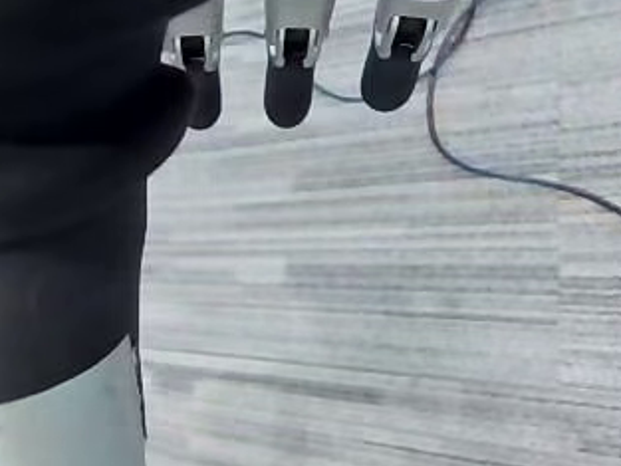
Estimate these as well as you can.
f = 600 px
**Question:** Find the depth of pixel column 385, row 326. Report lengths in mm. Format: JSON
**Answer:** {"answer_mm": 667}

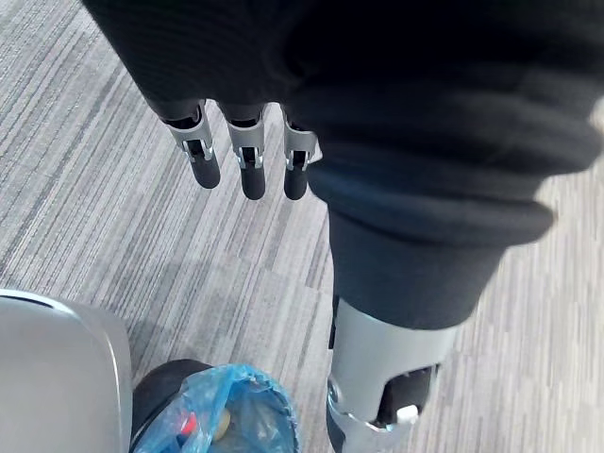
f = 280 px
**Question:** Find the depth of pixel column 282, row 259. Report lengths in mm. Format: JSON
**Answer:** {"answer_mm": 628}

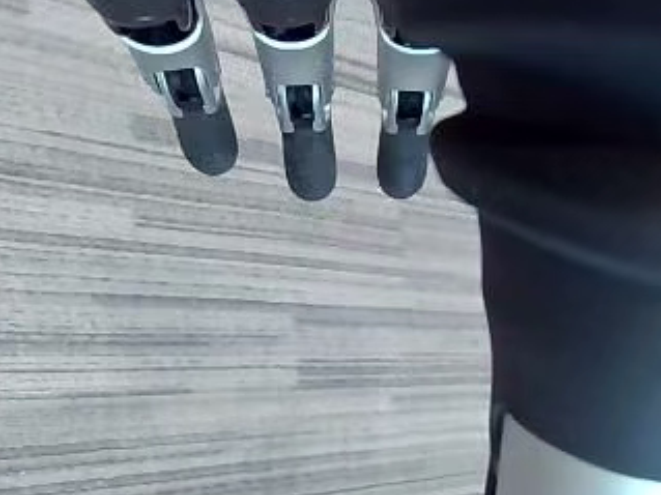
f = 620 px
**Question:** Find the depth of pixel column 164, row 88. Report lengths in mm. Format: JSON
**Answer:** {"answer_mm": 153}

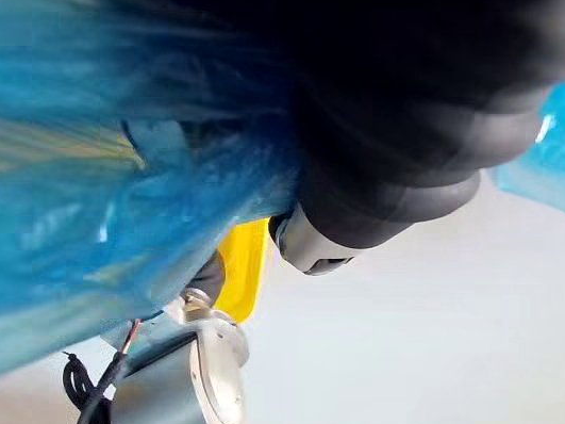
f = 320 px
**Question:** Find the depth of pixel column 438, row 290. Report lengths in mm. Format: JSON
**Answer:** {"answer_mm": 400}

